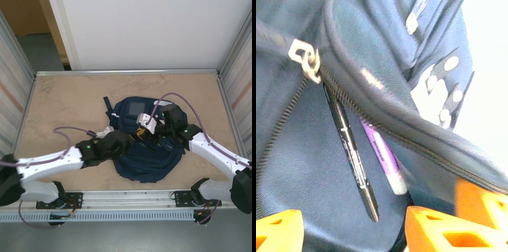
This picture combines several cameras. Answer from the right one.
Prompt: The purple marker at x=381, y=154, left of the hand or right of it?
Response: Right, I think.

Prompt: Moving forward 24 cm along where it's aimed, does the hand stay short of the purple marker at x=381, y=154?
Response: No.

